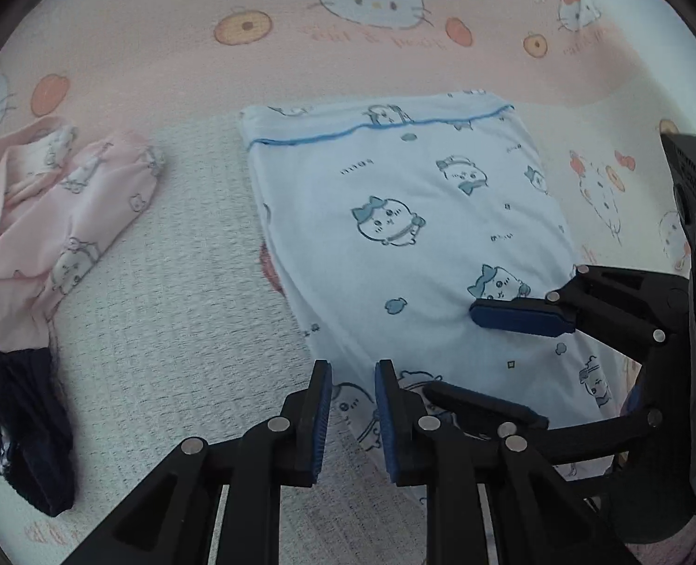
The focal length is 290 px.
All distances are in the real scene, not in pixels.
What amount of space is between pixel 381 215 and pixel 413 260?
0.112ft

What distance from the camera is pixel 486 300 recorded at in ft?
0.491

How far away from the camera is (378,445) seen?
13.0 cm

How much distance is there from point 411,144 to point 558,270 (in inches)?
6.05

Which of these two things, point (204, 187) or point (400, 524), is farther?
point (204, 187)

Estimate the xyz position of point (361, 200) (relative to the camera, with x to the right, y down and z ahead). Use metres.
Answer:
(0.008, -0.051, 0.174)

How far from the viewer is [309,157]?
185mm

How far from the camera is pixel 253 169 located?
171 millimetres

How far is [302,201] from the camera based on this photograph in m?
0.170

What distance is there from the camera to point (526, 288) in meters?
0.171

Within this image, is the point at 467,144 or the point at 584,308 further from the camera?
the point at 467,144

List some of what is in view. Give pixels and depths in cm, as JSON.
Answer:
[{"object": "bedspread", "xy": [171, 312], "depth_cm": 13.8}, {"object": "blue garment", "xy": [404, 247], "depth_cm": 16.5}]

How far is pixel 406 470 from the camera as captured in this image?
2.41 inches

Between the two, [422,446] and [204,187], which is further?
[204,187]

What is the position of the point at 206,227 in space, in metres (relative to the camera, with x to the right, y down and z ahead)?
(-0.088, -0.035, 0.160)

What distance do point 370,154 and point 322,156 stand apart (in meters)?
0.034

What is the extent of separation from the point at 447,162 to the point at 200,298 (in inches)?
7.81

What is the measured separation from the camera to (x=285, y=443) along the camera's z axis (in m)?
0.073
